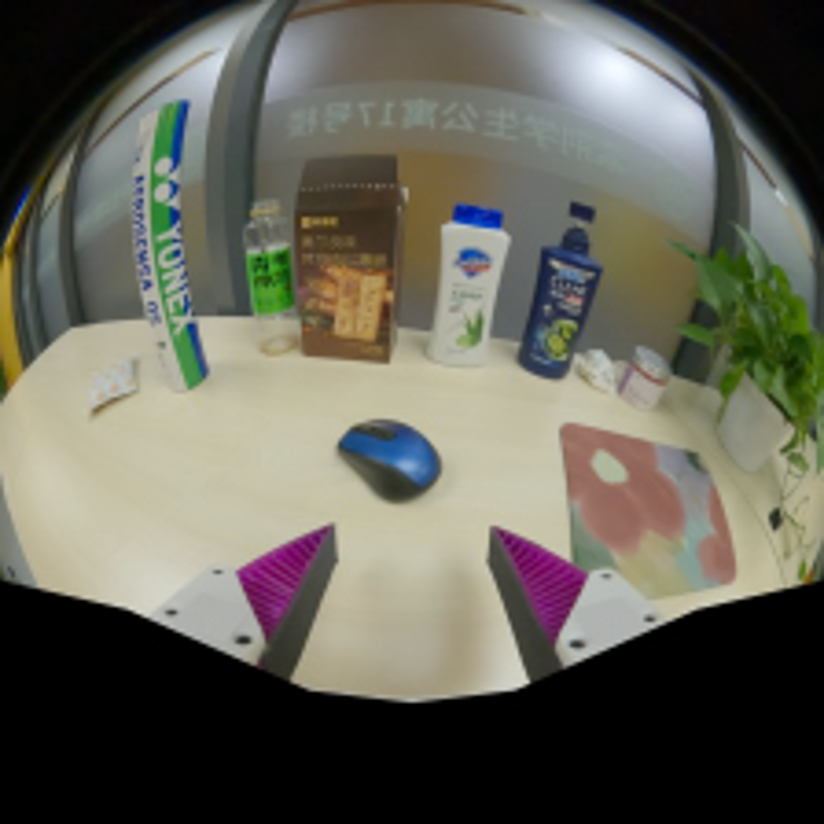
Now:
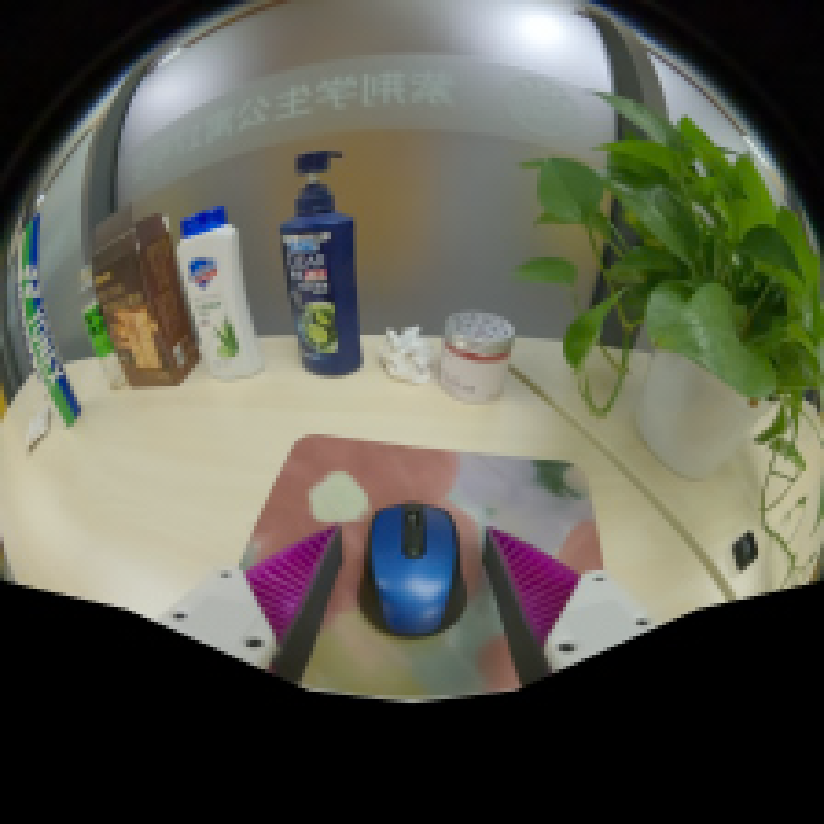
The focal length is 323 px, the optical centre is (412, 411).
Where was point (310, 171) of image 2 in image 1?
[579, 217]
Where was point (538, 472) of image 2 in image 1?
[687, 457]
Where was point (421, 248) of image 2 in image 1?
hidden
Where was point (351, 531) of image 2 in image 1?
[626, 489]
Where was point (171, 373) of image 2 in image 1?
[385, 349]
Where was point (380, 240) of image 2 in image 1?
hidden
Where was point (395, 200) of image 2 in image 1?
hidden
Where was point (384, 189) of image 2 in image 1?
hidden
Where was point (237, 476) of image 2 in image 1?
[527, 452]
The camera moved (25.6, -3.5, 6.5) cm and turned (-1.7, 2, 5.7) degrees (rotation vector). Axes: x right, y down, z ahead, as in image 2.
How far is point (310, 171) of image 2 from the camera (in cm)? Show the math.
Match in image 1: (579, 217)
Lens distortion: too large to triangulate
Depth ≈ 21.5 cm
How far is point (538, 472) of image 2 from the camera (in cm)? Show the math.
Match in image 1: (687, 457)
Lens distortion: too large to triangulate
Depth ≈ 25.3 cm
